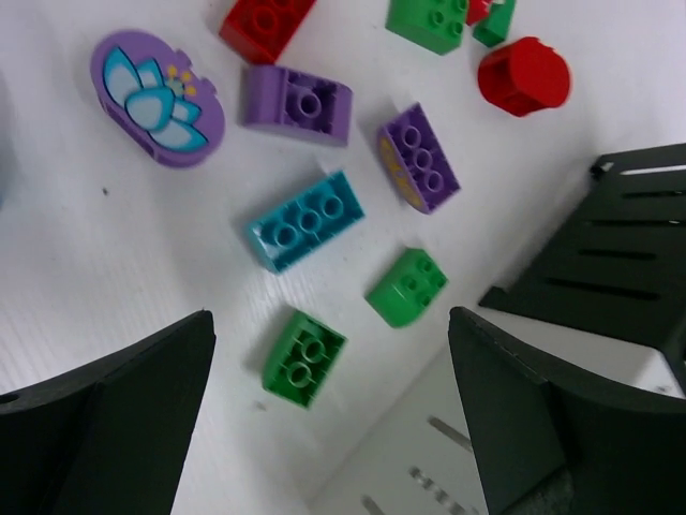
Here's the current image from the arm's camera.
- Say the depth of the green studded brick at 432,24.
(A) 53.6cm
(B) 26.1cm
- B
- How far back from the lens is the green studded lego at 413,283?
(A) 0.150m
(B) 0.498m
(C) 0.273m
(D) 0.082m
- C
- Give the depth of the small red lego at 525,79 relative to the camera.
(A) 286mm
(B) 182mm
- A
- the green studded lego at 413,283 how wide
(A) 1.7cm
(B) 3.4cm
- B
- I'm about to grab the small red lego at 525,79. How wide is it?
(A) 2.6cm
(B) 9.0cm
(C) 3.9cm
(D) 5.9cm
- D
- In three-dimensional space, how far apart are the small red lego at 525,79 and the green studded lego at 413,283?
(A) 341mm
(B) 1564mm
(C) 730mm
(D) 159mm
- D
